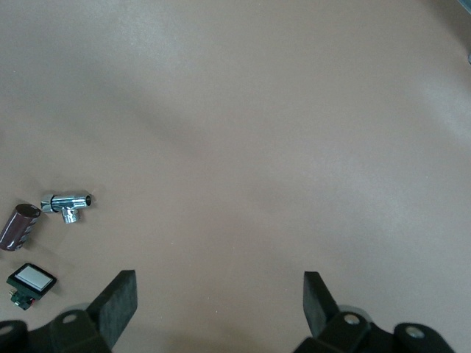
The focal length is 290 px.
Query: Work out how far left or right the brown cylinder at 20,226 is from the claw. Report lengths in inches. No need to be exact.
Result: Left by 11 inches
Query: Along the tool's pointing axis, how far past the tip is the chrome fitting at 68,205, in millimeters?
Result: About 213 millimeters
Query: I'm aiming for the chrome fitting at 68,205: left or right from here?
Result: Left
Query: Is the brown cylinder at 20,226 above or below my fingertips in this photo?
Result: Above
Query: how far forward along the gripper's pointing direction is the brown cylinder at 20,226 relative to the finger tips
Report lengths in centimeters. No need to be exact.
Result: About 21 centimeters
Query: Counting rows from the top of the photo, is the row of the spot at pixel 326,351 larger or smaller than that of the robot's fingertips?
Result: Larger
